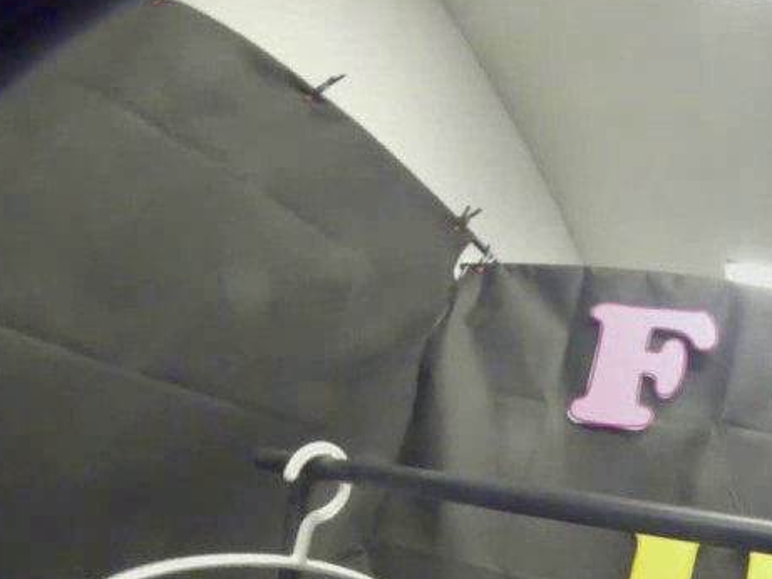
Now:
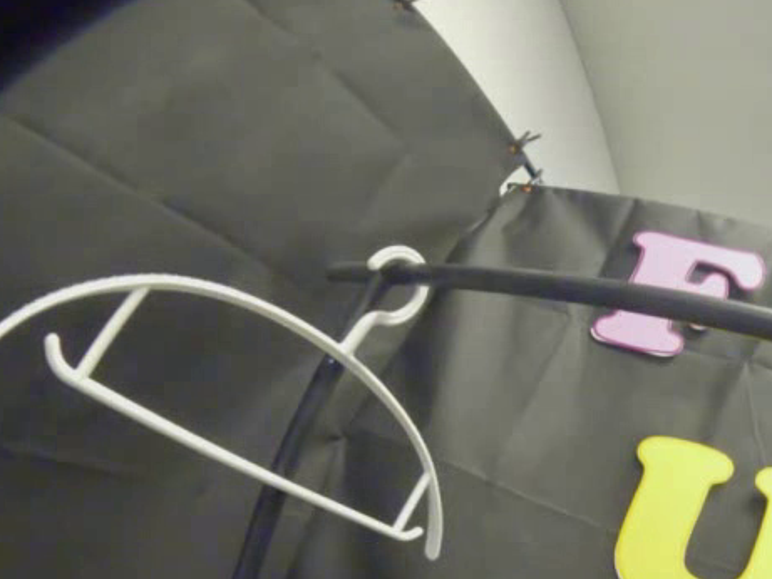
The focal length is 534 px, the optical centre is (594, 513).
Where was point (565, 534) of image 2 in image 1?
out of view
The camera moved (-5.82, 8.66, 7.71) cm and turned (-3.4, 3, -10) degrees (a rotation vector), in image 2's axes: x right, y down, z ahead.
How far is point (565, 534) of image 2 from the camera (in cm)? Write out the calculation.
In image 1: out of view, so can't triangulate
Depth ≈ 81.7 cm
